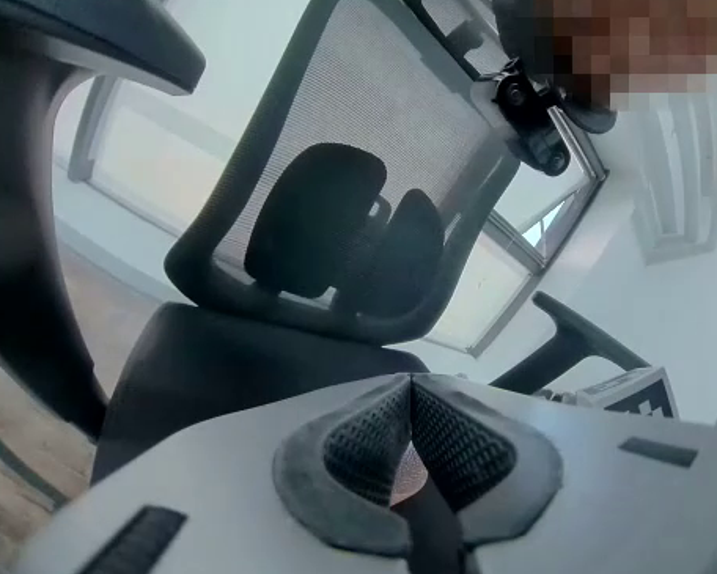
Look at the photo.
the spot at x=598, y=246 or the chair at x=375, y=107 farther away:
The spot at x=598, y=246.
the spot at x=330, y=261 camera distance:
36.7cm.
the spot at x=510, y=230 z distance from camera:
114.4cm.
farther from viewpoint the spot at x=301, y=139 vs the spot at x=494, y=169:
The spot at x=494, y=169.
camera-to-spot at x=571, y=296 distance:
109.5cm.
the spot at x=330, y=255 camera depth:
36.0cm.
